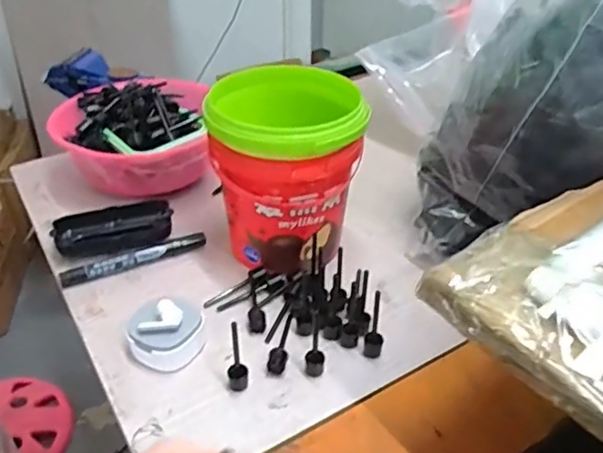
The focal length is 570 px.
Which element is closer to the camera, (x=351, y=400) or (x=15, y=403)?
(x=351, y=400)

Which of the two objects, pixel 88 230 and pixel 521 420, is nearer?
pixel 521 420

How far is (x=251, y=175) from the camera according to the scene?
0.457 meters

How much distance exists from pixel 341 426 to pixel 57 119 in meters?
0.450

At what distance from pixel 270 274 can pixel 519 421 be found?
0.232 meters

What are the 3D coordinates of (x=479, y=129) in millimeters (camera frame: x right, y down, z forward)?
(140, -76, 446)

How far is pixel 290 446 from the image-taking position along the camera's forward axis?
15.18 inches

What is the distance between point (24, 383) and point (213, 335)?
1.011 meters

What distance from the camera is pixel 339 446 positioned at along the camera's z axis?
0.383 meters

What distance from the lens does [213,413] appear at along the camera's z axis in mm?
407

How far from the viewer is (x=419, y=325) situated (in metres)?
0.479

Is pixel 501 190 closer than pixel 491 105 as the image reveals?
No

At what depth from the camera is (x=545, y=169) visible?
16.86 inches

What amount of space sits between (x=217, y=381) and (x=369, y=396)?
0.372 feet

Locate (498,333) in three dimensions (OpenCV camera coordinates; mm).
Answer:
(101, 55, 293)

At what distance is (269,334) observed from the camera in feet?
1.527

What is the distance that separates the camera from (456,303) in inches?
12.32

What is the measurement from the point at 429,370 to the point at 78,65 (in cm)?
59.8

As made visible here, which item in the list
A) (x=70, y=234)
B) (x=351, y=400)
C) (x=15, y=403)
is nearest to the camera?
(x=351, y=400)

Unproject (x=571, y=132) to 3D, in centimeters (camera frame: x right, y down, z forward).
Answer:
(18.8, -6.6, 39.7)

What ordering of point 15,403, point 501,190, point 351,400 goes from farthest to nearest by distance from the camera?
point 15,403, point 501,190, point 351,400

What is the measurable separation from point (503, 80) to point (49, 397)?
1.194 meters

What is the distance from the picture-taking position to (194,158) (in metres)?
0.598
